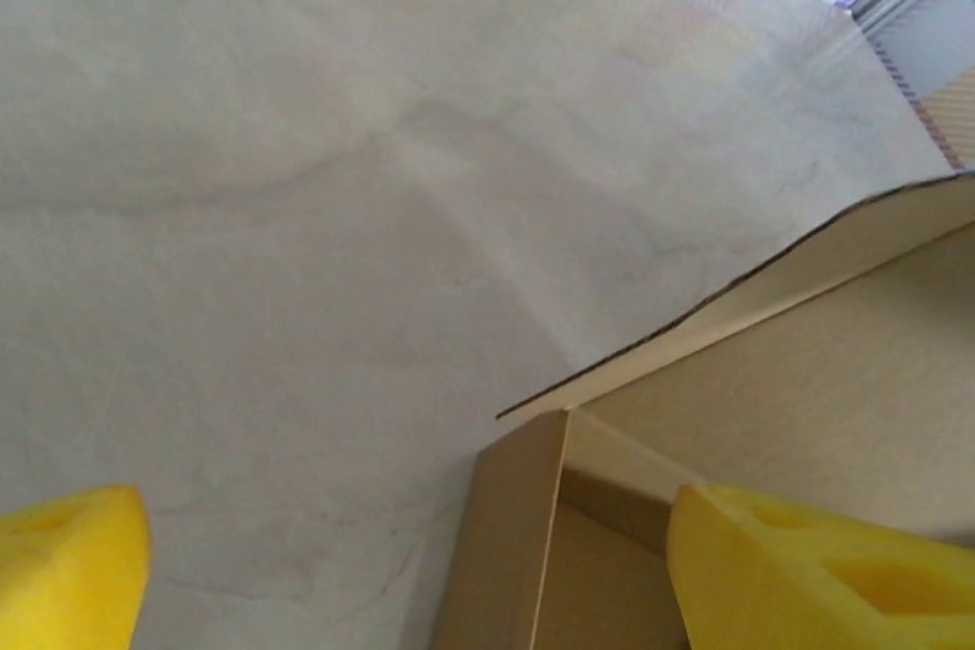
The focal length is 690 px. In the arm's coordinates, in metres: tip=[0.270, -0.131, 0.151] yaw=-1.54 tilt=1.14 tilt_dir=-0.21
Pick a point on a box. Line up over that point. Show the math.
Box: at (817, 383)
Where the gripper would land: (184, 643)
Gap right in the picture ≈ 0.135 m
Gap up in the picture ≈ 0.056 m
Picture right, in the arm's axes = (cos(yaw), sin(yaw)) = (cos(-1.54), sin(-1.54)) = (0.031, -1.000)
Picture up, in the arm's axes = (-sin(yaw), cos(yaw)) = (1.000, 0.031)
Move = gap right × picture right + gap up × picture up = 0.135 × (0.031, -1.000) + 0.056 × (1.000, 0.031) = (0.060, -0.133) m
New position = tip + move = (0.270, -0.131) + (0.060, -0.133) = (0.330, -0.264) m
Length of the move = √(0.060² + (-0.133)²) = 0.146 m
Lined up to begin with (within 0.02 m)? 0.146 ≥ 0.02, so no
